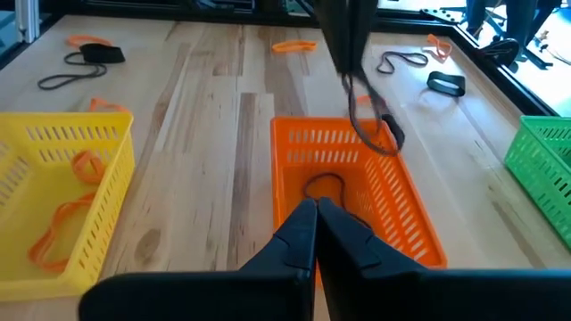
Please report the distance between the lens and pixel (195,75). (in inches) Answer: 16.1 inches
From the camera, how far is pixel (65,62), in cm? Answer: 40.2 centimeters
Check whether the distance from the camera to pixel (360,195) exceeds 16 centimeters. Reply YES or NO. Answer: YES
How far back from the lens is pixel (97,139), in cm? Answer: 26.5 centimeters
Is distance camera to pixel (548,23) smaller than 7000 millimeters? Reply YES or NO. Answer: YES
